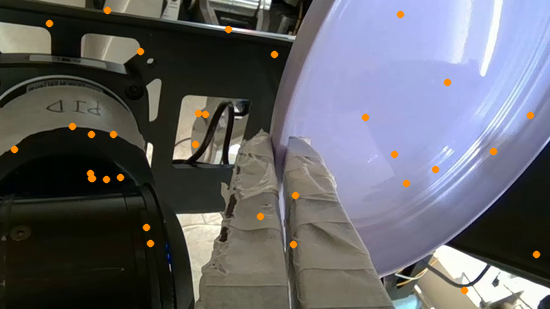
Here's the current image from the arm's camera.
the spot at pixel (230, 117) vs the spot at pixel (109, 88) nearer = The spot at pixel (109, 88)
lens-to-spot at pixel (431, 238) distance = 22.4 cm
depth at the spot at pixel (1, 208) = 12.5 cm
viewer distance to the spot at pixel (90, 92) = 20.9 cm
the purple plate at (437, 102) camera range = 20.5 cm
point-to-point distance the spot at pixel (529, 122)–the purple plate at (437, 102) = 5.8 cm
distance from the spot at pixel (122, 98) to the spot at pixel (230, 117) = 8.9 cm
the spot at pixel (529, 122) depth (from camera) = 22.1 cm
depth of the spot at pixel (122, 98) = 23.4 cm
